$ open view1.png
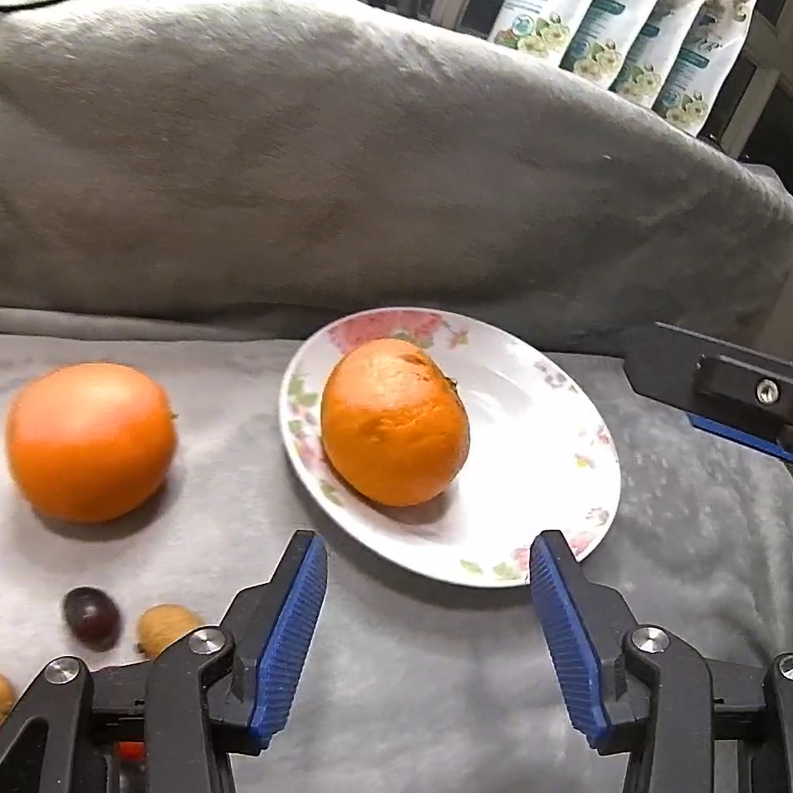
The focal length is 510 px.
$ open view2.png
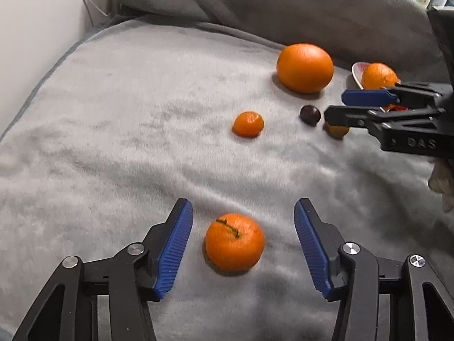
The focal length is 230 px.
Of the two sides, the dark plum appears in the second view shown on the right.
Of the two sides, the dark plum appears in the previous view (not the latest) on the left.
